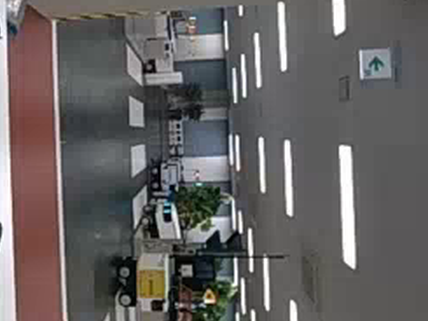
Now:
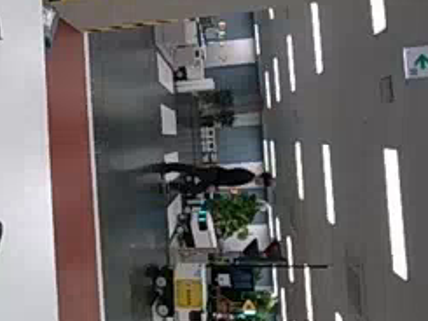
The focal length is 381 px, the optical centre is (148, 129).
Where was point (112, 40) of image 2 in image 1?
[81, 30]
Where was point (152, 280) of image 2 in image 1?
[116, 270]
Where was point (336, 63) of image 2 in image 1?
[299, 62]
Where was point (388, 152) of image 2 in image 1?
[343, 149]
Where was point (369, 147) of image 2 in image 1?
[327, 144]
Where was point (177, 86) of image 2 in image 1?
[146, 78]
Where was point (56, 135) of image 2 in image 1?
[21, 124]
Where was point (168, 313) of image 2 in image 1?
[130, 302]
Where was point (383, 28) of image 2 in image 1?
[343, 31]
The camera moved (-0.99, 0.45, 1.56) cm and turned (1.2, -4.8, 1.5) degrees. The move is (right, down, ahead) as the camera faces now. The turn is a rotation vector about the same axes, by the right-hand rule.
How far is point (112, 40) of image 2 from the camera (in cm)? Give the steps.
In image 1: (81, 30)
Lens distortion: small
Without the rotation = (81, 30) rotated by (-1.2, 4.8, -1.5) degrees = (111, 41)
Shift in x = 111 - 112 = -1 px, too small to triangulate
Depth by eye ~ 424.7 cm
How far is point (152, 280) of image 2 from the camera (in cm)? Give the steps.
In image 1: (116, 270)
Lens distortion: small
Without the rotation = (116, 270) rotated by (-1.2, 4.8, -1.5) degrees = (152, 279)
Shift in y = 279 - 280 = -1 px, too small to triangulate
Depth by eye ~ 518.3 cm
